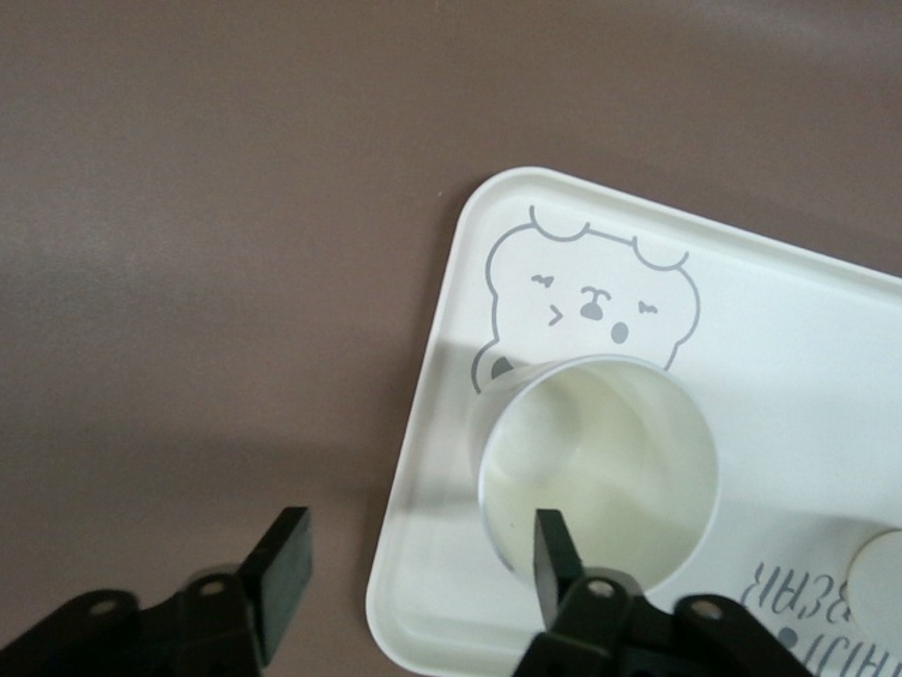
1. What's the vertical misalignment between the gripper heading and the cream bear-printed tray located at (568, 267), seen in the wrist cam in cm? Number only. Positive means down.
-9
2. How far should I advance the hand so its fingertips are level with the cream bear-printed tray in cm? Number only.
9
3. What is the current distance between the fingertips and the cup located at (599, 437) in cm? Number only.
11
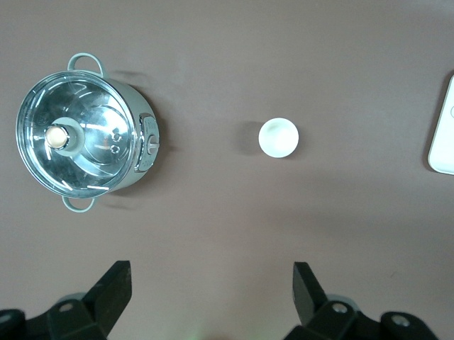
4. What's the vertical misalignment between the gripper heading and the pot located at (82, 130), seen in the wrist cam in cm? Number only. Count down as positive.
-11
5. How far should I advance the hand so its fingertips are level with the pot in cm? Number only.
34
